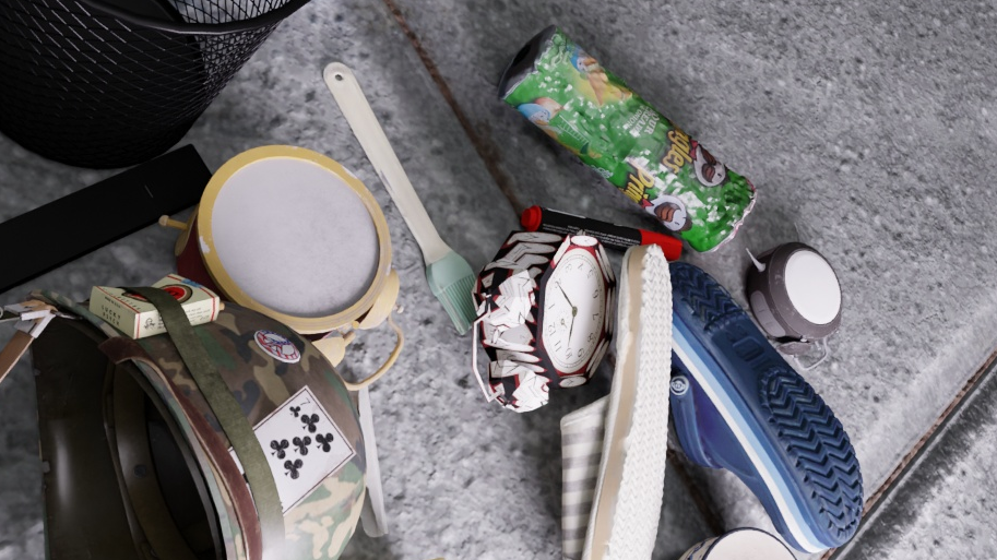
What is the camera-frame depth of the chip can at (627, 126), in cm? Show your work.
Opposite edges: (516, 54), (738, 229)
Real size across the line of sight ≈ 22.8 cm
Apparent size = √((738 − 516)² + (229 − 54)²) = 283 px
Focal length ≈ 1000 px
Depth = focal length × real size ÷ apparent size = 1000 × 22.8 ÷ 283 = 80.6 cm
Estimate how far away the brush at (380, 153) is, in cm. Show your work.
Opposite edges: (335, 62), (471, 326)
Real size across the line of sight ≈ 21.4 cm
Apparent size = √((471 − 335)² + (326 − 62)²) = 297 px
Depth = focal length × real size ÷ apparent size = 1000 × 21.4 ÷ 297 = 72.1 cm
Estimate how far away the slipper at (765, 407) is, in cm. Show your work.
Opposite edges: (671, 321), (857, 529)
Real size across the line of sight ≈ 21.9 cm
Apparent size = √((857 − 671)² + (529 − 321)²) = 279 px
Depth = focal length × real size ÷ apparent size = 1000 × 21.9 ÷ 279 = 78.5 cm
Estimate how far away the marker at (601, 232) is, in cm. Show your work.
Opposite edges: (520, 215), (682, 249)
Real size across the line of sight ≈ 13.2 cm
Apparent size = √((682 − 520)² + (249 − 215)²) = 166 px
Depth = focal length × real size ÷ apparent size = 1000 × 13.2 ÷ 166 = 79.5 cm
